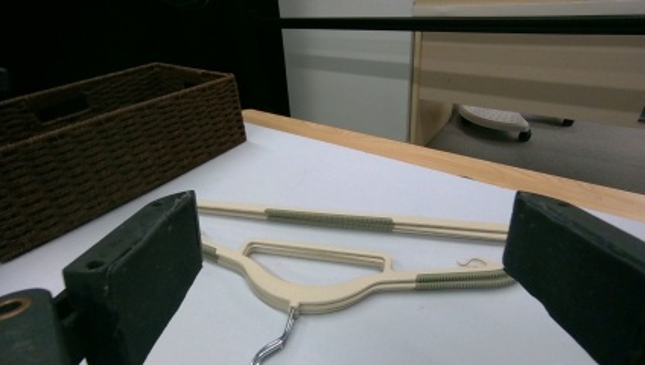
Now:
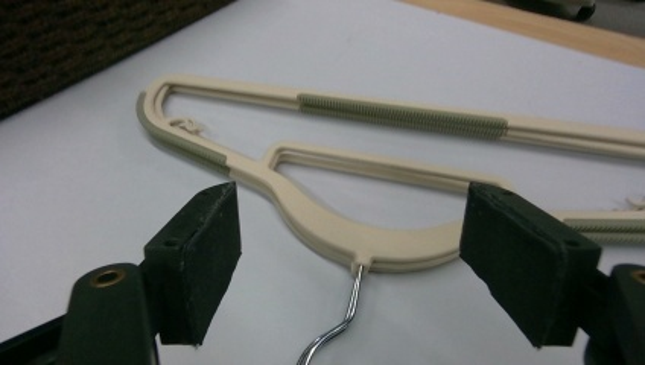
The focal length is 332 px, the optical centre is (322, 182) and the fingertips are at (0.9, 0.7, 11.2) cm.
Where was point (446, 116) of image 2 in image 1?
[358, 218]
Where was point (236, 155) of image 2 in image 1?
[223, 248]
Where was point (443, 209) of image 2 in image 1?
[351, 275]
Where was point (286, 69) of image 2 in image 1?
[261, 193]
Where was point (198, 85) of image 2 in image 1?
[201, 206]
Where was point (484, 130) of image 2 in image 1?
[380, 225]
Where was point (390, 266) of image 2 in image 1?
[311, 308]
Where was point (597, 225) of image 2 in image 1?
[435, 277]
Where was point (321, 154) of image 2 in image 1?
[277, 245]
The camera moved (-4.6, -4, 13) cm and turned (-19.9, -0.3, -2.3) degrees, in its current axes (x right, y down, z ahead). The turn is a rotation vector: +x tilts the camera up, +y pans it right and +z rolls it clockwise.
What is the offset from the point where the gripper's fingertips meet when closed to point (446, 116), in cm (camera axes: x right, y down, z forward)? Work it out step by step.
Match in image 1: (358, 218)
Lens distortion: small
Without the rotation = (358, 218) rotated by (19.9, 0.3, 2.3) degrees = (361, 103)
Parallax in x = 361 - 446 = -85 px
Pixels from centre = 361 - 322 = 39 px
Depth = (focal length * move right - pixels from centre * move ahead) / parallax = (332 * (-4.6) - 39 * 13) / (-85) = (-1527.2 - 507) / (-85) = -2034.2 / (-85) = 23.9 cm
Right of the camera = (x - centre x) * depth / focal length = (446 - 322) * 23.9 / 332 = 8.9 cm
Down from the camera = (y - centre y) * depth / focal length = (116 - 182) * 23.9 / 332 = -4.8 cm
Offset = (right, down, depth) - fingertips = (8.9, -4.8, 23.9) - (0.9, 0.7, 11.2) = (8.0, -5.5, 12.7) cm
Is that point where the fingertips would close? no
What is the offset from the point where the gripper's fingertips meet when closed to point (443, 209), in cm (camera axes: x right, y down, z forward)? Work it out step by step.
Match in image 1: (351, 275)
Lens distortion: small
Without the rotation = (351, 275) rotated by (19.9, 0.3, 2.3) degrees = (350, 158)
Parallax in x = 350 - 443 = -93 px
Pixels from centre = 350 - 322 = 28 px
Depth = (focal length * move right - pixels from centre * move ahead) / parallax = (332 * (-4.6) - 28 * 13) / (-93) = (-1527.2 - 364) / (-93) = -1891.2 / (-93) = 20.3 cm
Right of the camera = (x - centre x) * depth / focal length = (443 - 322) * 20.3 / 332 = 7.4 cm
Down from the camera = (y - centre y) * depth / focal length = (209 - 182) * 20.3 / 332 = 1.7 cm
Offset = (right, down, depth) - fingertips = (7.4, 1.7, 20.3) - (0.9, 0.7, 11.2) = (6.5, 1.0, 9.1) cm
Is that point where the fingertips would close? no
